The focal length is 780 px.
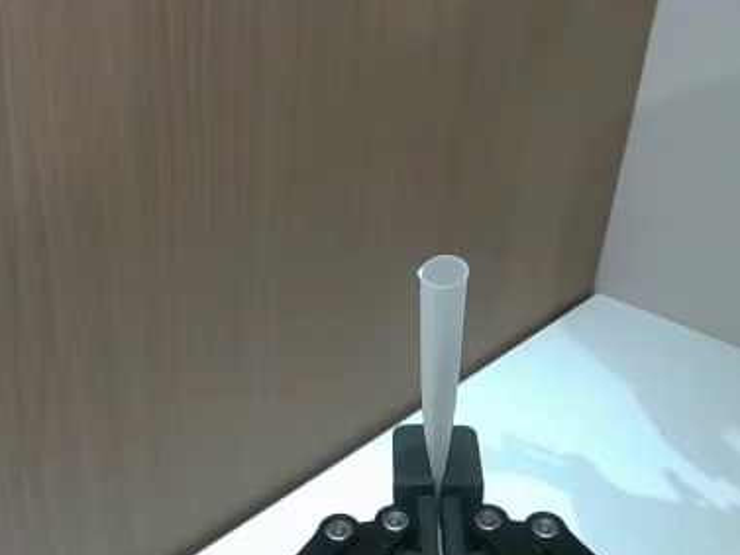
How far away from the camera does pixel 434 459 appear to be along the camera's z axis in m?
0.158

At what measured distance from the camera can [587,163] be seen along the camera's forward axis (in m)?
0.662

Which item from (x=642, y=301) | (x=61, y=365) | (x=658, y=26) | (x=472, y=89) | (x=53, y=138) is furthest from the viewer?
(x=642, y=301)

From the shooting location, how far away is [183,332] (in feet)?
1.208

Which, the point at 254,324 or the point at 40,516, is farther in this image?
the point at 254,324

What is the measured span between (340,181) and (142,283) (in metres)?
0.126

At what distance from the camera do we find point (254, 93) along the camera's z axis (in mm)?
349

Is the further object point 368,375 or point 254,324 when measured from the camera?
point 368,375

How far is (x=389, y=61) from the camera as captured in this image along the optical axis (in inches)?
16.23

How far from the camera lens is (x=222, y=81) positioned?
13.15 inches

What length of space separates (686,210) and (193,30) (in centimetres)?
52.8

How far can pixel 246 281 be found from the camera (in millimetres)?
389

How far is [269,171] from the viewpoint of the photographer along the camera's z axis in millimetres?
373

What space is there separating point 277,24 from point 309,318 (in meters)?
0.165

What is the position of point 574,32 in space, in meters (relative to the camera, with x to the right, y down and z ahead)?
(0.150, -0.180, 0.561)

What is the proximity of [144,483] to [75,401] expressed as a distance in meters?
0.072

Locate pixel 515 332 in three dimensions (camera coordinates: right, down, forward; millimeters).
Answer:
(127, 48, 671)

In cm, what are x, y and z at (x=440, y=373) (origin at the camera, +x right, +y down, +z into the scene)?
(1.4, 1.9, 15.1)

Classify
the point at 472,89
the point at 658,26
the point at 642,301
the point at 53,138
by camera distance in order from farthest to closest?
the point at 642,301, the point at 658,26, the point at 472,89, the point at 53,138

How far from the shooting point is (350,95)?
1.308ft

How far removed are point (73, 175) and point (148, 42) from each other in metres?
0.059

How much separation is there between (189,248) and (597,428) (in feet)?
1.166

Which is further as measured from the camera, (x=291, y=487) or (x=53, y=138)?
(x=291, y=487)
